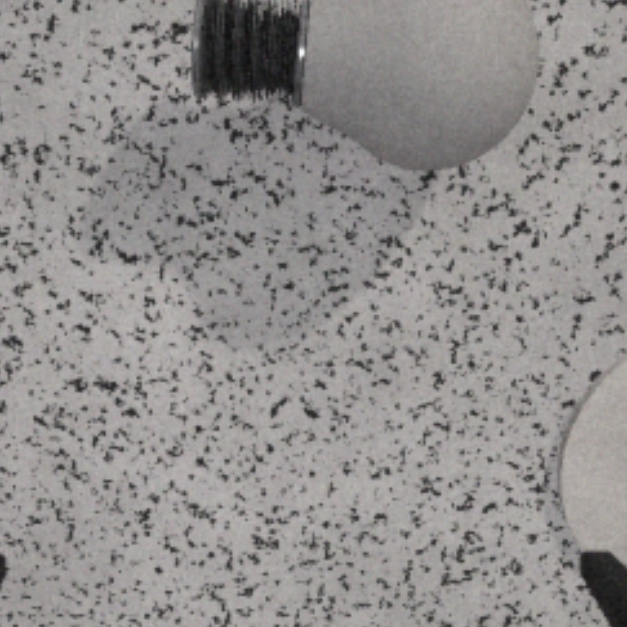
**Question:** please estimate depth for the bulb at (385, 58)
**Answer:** Maybe 17.9 cm.

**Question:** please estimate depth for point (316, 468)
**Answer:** Maybe 25.1 cm.

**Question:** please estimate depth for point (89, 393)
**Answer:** Maybe 24.4 cm.

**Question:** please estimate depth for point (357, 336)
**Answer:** Maybe 24.1 cm.

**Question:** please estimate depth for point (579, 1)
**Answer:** Maybe 22.1 cm.

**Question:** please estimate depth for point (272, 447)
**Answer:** Maybe 24.9 cm.

